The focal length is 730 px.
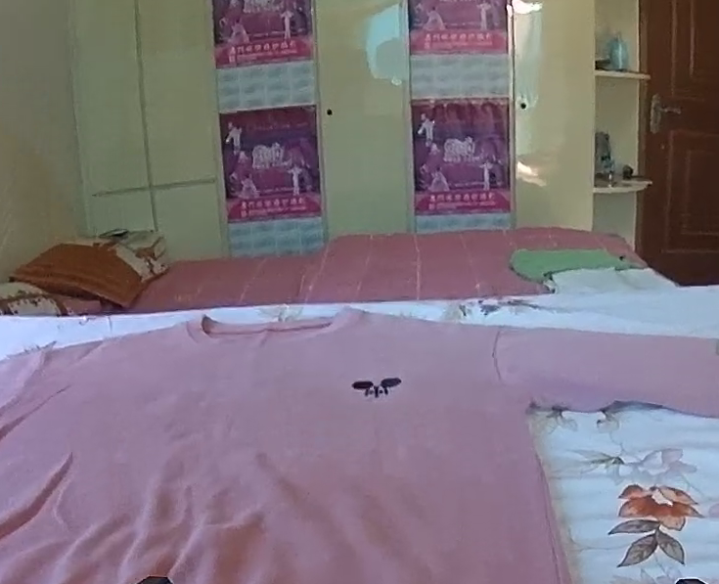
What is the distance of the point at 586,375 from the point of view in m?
0.590

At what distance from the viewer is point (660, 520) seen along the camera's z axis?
380mm

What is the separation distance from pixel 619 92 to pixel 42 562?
313.8 centimetres

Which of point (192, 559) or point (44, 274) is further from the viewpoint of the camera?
point (44, 274)

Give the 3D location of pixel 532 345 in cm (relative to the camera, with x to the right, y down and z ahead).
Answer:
(16.1, 4.9, 67.0)

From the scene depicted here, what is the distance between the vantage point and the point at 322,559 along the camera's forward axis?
37.2cm

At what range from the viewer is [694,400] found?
52.9cm

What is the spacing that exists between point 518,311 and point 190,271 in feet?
5.435

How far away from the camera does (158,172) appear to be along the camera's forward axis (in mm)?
2765

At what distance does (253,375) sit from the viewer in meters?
0.654

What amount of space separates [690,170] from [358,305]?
287.9 centimetres

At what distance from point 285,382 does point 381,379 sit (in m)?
0.085

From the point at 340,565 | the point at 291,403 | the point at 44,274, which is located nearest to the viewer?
the point at 340,565

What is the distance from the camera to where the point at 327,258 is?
2098 millimetres

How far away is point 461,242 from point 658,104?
5.126 feet

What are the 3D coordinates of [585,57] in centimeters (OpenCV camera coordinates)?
(84.7, -93.6, 265.5)

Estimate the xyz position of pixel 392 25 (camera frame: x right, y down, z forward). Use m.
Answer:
(0.107, -1.004, 2.628)

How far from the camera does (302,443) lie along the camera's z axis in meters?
0.517

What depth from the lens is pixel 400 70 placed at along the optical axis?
2677mm

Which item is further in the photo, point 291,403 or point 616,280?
point 616,280

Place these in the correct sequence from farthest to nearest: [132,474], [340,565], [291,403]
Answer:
[291,403]
[132,474]
[340,565]

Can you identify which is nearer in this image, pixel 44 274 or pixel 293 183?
pixel 44 274

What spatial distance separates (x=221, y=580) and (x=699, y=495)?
28.8cm
